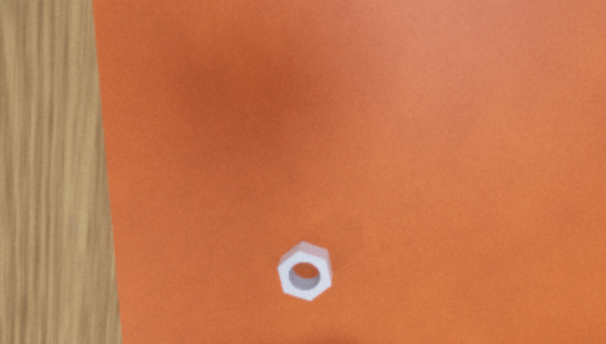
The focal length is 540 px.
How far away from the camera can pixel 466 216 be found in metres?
0.208

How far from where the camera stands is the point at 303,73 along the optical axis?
0.201 meters

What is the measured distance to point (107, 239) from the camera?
229 millimetres

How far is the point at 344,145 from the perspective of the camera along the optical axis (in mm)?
206

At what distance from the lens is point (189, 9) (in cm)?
20.0

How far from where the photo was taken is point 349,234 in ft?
0.709

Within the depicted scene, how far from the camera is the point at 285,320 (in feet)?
0.756
